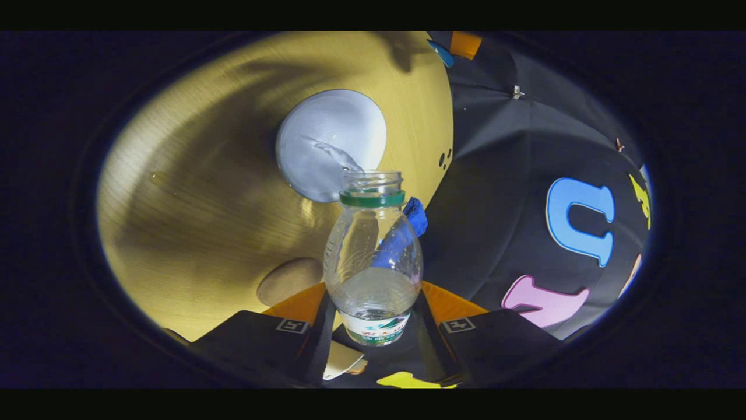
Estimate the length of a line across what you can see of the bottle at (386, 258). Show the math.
True size: about 5.8 cm
Edge pixels: (324, 257), (421, 259)
Size in pixels = sqrt((421 - 324)^2 + (259 - 257)^2) = 97 px
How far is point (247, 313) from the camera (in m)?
0.063
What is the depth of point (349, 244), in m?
0.093
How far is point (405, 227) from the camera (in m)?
0.097
